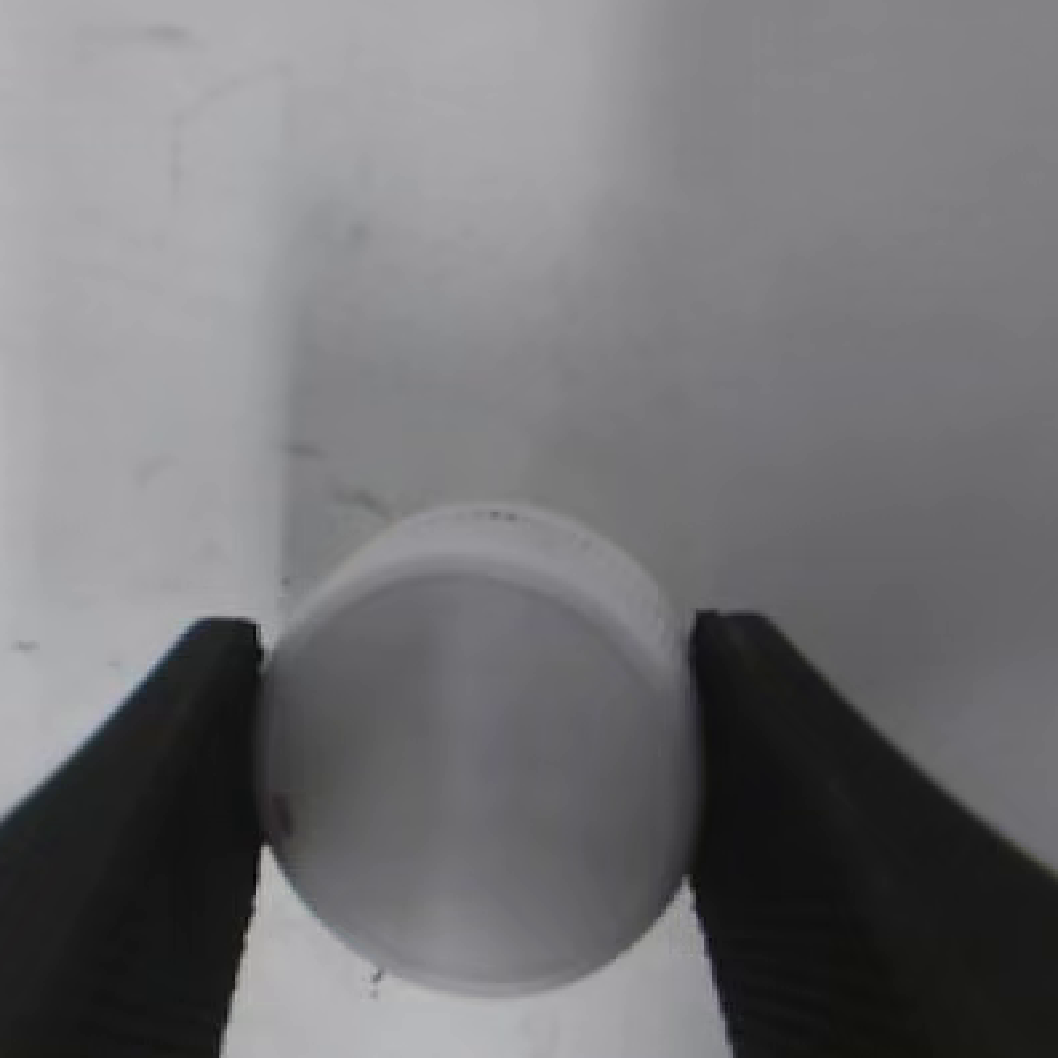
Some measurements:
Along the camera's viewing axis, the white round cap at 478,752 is 10.7 cm out.
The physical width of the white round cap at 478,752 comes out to 3.6 cm.
